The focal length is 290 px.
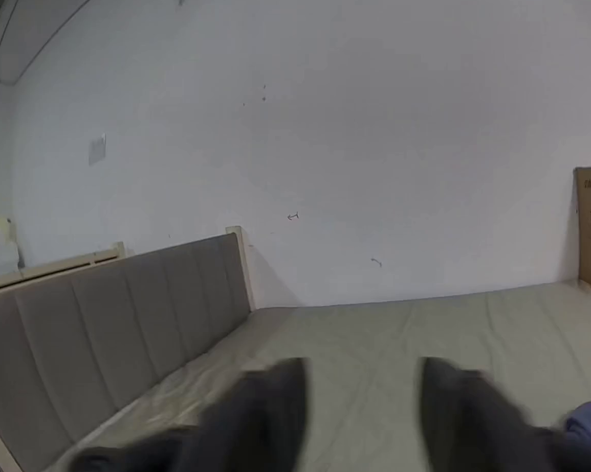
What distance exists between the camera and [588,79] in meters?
0.683

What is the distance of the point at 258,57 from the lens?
1230 millimetres

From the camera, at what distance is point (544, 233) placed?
2.905ft

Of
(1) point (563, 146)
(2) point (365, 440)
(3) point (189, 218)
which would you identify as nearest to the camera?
(2) point (365, 440)

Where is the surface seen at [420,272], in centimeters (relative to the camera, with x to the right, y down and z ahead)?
(50.0, 15.1, 109.1)

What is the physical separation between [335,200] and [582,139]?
1.140m

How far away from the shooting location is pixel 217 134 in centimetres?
134.0

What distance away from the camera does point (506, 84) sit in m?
0.858

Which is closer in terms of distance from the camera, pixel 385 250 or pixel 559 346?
pixel 559 346

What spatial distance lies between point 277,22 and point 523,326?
1624 mm

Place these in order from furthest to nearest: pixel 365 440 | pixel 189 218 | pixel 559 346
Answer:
pixel 189 218 > pixel 559 346 > pixel 365 440

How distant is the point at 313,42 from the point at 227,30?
1.692 ft

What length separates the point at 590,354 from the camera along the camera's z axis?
0.388 meters

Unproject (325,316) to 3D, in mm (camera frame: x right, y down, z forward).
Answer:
(110, 312, 1093)

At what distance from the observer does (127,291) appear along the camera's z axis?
2.316 ft

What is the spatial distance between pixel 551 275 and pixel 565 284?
0.296ft

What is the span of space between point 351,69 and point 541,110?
0.835m

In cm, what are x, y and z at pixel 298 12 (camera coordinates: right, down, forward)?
(-4.7, -106.9, 113.6)

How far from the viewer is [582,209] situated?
78.1cm

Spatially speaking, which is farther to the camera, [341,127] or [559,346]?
[341,127]

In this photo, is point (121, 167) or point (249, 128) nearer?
point (249, 128)

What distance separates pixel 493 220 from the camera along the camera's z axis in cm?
96.3

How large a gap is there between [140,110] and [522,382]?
2076mm
